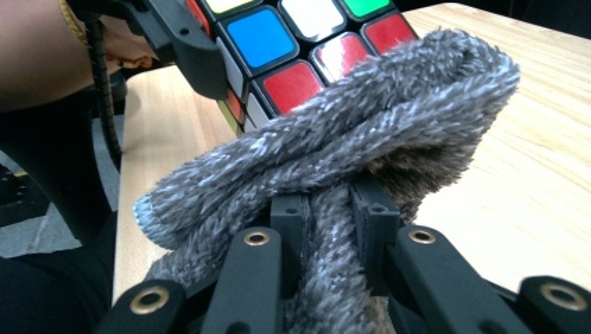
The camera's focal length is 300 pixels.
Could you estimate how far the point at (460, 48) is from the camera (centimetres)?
7.7 cm
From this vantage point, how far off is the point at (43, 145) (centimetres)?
33.0 cm
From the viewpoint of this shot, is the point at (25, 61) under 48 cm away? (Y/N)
Y
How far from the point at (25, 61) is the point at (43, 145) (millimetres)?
132 mm
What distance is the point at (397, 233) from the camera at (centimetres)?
7.1 cm
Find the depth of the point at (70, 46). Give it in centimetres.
23.1 cm
